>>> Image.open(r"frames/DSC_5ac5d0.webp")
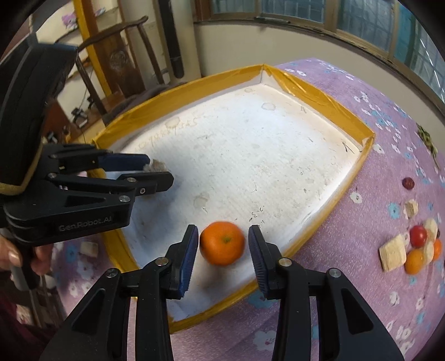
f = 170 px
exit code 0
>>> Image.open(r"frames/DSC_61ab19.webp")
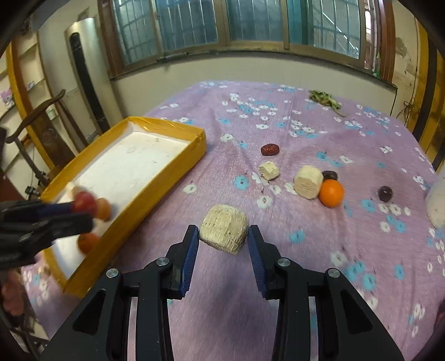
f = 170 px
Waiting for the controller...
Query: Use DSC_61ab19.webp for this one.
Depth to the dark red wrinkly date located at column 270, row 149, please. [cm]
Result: ~25.8 cm
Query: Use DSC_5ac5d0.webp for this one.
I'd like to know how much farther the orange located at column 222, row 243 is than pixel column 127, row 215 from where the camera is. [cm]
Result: ~3.2 cm
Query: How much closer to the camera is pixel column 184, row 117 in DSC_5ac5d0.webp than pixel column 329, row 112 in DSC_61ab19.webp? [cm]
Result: 14.1 cm
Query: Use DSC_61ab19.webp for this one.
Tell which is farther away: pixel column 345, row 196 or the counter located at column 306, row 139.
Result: the counter located at column 306, row 139
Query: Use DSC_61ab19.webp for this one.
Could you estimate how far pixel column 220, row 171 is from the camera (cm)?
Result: ~25.3 cm
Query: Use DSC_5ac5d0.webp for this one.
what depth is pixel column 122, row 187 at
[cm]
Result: ~10.0 cm
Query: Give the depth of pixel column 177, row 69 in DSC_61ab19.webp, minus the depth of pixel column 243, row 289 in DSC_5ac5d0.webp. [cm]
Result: 109.8 cm
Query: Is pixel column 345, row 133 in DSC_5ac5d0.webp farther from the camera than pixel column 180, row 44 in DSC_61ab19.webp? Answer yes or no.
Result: no
